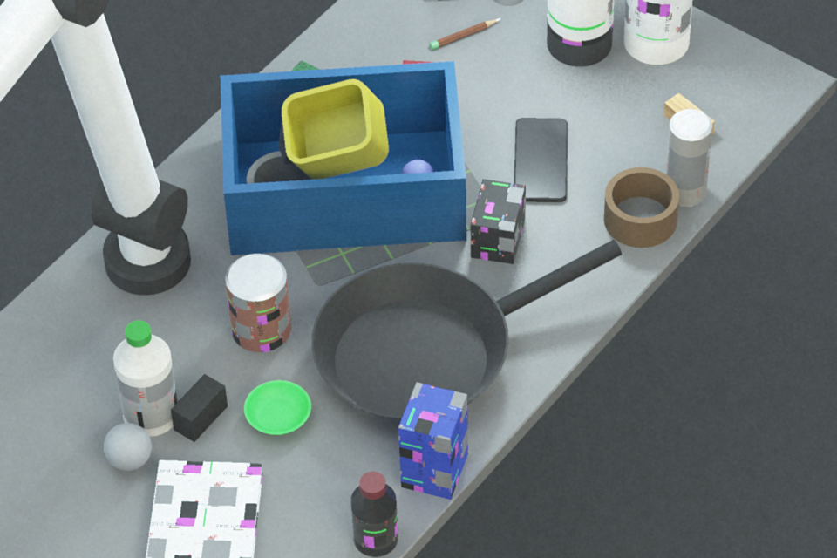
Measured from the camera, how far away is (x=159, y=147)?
449.8 cm

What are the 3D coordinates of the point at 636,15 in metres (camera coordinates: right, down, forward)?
(0.287, -0.347, 3.673)

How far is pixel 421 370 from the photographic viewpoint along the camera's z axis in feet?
11.17

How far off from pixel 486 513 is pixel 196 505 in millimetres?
849

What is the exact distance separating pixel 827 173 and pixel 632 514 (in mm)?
734

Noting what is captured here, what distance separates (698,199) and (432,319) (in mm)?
387

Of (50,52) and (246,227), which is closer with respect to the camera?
(246,227)

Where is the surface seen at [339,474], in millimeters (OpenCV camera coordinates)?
(-94, 233, 3314)

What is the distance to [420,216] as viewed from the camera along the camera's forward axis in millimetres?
3497

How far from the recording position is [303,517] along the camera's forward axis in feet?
10.75

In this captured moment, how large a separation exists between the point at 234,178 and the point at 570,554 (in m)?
0.85

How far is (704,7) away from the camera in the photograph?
15.329 feet

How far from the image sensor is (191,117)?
14.891ft

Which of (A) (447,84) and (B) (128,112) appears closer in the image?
(B) (128,112)

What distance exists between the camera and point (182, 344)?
344.3cm

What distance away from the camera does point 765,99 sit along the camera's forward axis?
144.94 inches

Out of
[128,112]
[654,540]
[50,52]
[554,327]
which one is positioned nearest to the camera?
[128,112]
